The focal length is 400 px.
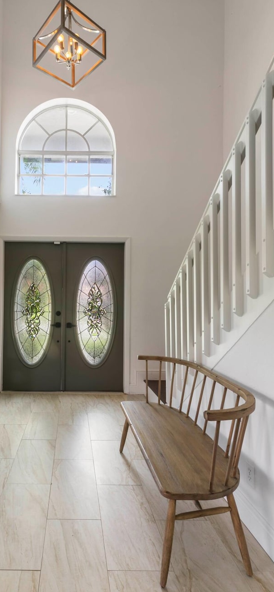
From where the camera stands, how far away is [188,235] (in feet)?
17.4

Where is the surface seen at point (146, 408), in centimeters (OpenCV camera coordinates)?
(7, 83, 297)

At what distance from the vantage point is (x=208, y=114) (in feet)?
17.6

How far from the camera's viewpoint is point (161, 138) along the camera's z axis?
17.5 ft

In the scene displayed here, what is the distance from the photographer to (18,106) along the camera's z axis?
5.27 metres

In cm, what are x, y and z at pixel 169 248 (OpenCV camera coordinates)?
(44, -62, 530)

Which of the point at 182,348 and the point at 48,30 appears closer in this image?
the point at 182,348

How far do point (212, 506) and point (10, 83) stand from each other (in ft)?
17.7

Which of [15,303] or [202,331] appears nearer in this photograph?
[202,331]

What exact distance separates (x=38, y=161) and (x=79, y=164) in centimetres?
57

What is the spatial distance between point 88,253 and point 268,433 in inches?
153

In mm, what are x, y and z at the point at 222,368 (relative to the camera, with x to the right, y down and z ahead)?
(541, 462, 2538)

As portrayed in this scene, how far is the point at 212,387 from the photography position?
2455 millimetres

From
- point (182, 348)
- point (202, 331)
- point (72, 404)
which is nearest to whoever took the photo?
point (202, 331)

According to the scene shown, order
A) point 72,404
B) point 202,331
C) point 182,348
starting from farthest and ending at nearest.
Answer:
point 72,404, point 182,348, point 202,331

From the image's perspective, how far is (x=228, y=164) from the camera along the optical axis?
228cm

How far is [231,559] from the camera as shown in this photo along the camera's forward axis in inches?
76.0

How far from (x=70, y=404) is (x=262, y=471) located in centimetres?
307

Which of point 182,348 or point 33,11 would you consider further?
point 33,11

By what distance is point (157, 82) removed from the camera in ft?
17.5

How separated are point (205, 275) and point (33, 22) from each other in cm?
470

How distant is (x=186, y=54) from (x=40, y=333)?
424cm

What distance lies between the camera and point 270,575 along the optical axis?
1810 millimetres
